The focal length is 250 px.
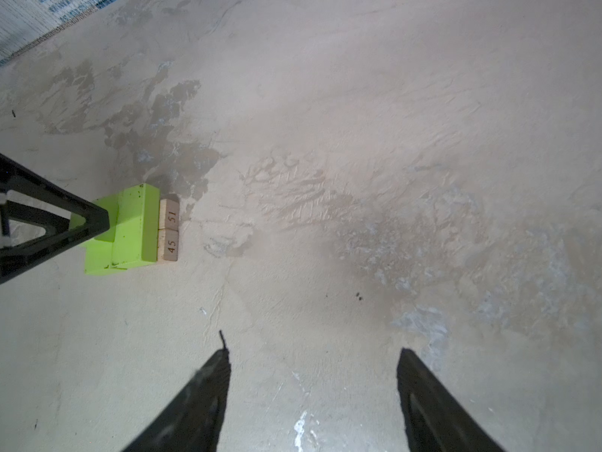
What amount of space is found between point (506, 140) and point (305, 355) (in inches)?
7.33

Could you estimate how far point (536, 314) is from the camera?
0.442 feet

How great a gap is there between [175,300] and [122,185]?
0.439ft

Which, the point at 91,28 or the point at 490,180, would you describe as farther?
the point at 91,28

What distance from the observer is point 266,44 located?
0.244m

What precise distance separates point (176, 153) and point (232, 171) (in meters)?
0.069

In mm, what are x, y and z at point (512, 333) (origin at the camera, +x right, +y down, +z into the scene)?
(118, 56, 137)

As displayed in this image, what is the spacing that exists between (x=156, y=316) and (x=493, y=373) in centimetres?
24.1

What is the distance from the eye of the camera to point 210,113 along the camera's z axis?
24.9 centimetres

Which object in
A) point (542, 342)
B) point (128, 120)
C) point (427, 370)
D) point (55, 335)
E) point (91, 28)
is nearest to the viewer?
point (427, 370)

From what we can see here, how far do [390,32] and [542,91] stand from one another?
11.6cm

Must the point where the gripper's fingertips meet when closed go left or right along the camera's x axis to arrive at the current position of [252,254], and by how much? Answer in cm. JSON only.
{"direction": "left", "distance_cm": 4.1}

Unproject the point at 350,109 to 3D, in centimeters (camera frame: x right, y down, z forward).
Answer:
(4.0, -8.7, 19.9)

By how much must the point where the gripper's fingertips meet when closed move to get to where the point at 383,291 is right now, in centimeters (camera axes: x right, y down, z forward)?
(5.0, -1.0, 6.9)

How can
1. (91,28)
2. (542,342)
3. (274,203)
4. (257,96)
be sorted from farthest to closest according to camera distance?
(91,28)
(257,96)
(274,203)
(542,342)

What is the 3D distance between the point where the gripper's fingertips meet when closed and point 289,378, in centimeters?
9.1

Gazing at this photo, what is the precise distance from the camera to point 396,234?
0.168 m

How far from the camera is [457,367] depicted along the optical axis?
142 millimetres

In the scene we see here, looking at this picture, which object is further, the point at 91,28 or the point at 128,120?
the point at 91,28

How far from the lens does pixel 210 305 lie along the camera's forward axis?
0.670 feet

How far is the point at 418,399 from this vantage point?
76 millimetres

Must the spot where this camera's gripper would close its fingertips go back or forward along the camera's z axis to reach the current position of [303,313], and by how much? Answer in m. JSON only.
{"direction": "forward", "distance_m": 0.083}

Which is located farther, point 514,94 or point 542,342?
point 514,94

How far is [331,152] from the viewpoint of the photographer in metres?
0.197

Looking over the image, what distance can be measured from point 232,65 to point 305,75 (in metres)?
0.081

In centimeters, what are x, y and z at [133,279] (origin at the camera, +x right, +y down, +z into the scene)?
(-14.9, 4.4, 23.6)

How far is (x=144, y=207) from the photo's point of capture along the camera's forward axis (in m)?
0.210
